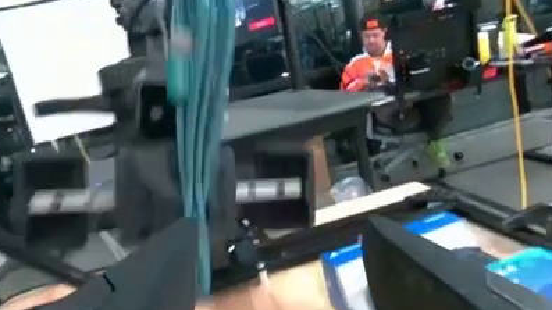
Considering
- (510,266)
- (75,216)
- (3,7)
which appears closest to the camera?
(75,216)

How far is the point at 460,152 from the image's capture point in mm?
3574

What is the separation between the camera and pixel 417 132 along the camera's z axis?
3265mm

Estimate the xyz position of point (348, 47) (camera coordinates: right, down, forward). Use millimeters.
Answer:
(581, -872, 3715)

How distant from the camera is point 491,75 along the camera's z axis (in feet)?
7.734

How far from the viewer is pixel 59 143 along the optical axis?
9.562ft

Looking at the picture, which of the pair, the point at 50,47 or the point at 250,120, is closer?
the point at 250,120

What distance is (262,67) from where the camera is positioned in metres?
3.449

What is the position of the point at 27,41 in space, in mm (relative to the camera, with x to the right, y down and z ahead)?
(-1628, -746, 2815)

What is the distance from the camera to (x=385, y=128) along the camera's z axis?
126.82 inches

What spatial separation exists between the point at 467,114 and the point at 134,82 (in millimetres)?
3900

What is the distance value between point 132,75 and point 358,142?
8.440ft

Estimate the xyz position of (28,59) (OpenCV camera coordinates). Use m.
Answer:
(-1.629, -0.632, 2.834)

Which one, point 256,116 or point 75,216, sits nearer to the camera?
point 75,216

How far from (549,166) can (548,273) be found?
9.920ft

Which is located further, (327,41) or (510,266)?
(327,41)

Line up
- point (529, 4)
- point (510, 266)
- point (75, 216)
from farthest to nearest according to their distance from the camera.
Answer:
point (529, 4) > point (510, 266) > point (75, 216)

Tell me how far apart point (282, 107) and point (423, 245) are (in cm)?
114.7

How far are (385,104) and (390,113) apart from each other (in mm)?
513

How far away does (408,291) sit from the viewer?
0.084m

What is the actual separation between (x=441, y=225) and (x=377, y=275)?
1.527 feet

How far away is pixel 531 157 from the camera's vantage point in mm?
3210

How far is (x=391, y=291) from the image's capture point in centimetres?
9.1
